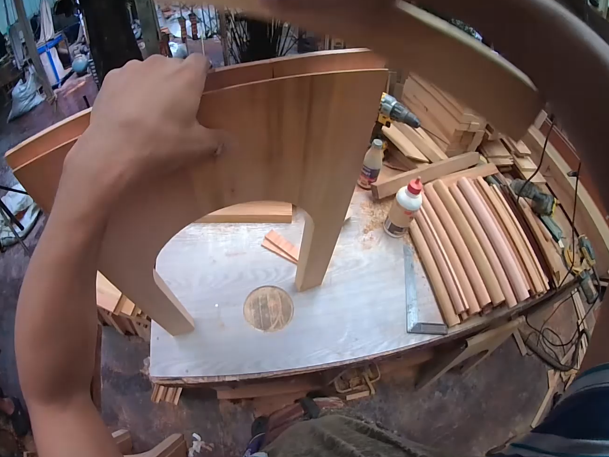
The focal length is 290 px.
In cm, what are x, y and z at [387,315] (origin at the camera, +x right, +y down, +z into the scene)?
(20.6, 20.8, 66.2)

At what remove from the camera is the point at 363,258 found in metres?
0.752

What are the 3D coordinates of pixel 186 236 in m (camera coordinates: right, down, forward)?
(-0.318, 0.021, 0.738)

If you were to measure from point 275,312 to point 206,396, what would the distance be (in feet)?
3.003

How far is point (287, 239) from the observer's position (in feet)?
2.442

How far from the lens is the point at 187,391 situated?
118.7cm

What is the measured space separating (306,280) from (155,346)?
0.378 metres

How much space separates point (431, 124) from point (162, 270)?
1080 millimetres

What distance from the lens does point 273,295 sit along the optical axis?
2.213 ft

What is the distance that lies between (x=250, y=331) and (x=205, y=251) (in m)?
0.247

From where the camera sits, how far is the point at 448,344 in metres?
1.209

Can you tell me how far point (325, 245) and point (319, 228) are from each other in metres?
0.070

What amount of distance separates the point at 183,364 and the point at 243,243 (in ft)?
1.129

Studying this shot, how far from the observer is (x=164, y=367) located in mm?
530

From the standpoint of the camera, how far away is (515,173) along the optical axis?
3.509 ft

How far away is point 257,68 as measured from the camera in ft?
0.729

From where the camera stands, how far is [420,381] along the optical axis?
1.267 m

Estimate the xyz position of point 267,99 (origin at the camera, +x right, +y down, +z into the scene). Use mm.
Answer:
(-31, -118, 242)
